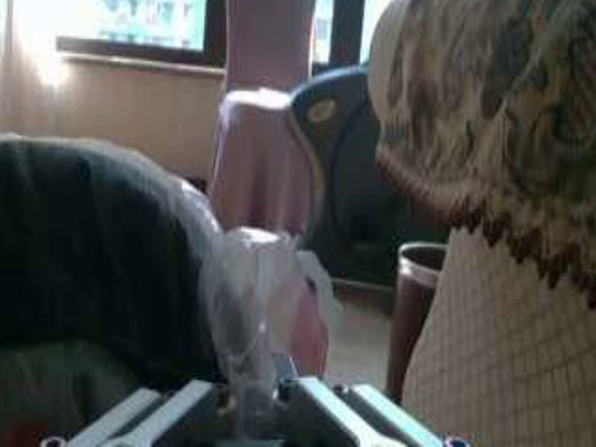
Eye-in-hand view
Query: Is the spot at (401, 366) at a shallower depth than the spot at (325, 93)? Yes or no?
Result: yes
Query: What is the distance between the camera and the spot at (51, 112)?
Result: 8.7 ft
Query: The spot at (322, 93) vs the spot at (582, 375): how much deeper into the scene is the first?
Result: 4.2 ft
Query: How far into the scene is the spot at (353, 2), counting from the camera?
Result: 9.3 ft
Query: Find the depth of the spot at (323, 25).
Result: 9.4 ft
